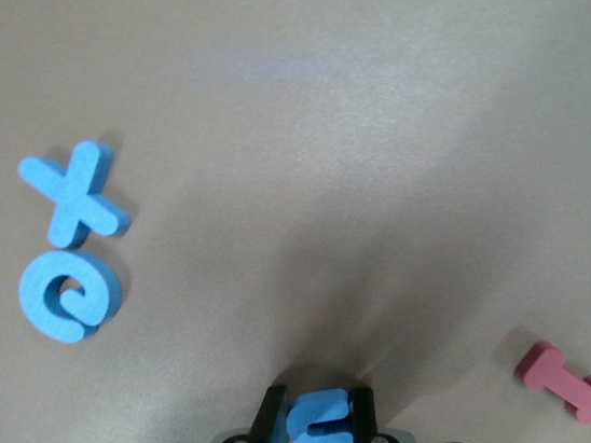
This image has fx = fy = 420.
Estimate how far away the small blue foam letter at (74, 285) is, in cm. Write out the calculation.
Physical size ≈ 3.3 cm
Opposite edges: (32, 322), (104, 261)
Apparent size = √((104 - 32)² + (322 - 261)²) = 94 px
Depth = focal length · physical size / apparent size = 420 · 3.3 / 94 = 14.7 cm
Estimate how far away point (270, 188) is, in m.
0.146
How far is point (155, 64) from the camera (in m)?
0.140
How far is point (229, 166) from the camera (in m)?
0.145
